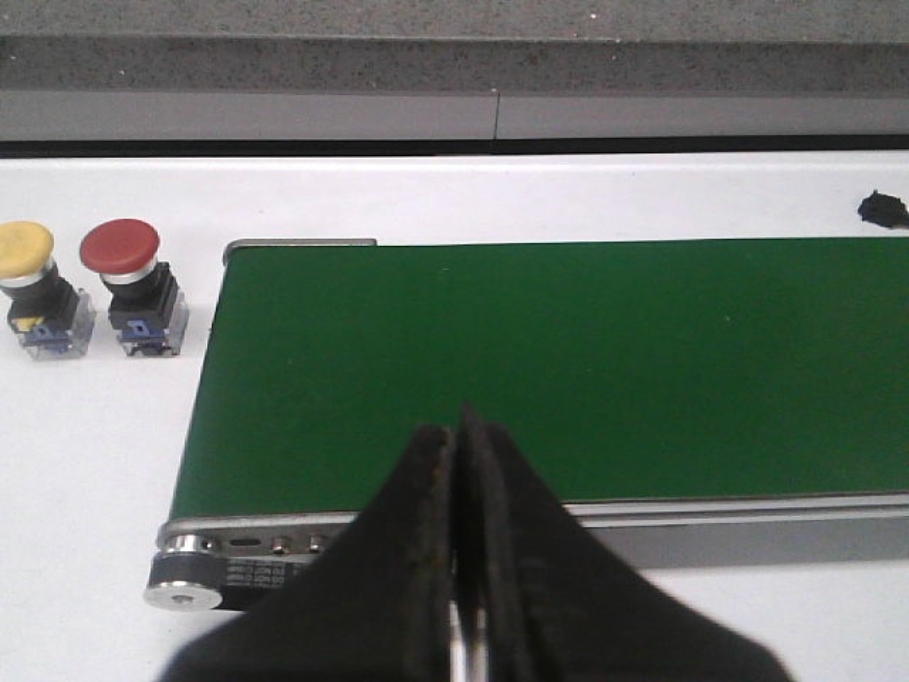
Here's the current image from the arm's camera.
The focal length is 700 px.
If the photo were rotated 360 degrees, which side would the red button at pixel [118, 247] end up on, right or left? Left
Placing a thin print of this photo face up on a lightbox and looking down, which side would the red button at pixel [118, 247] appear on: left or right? Left
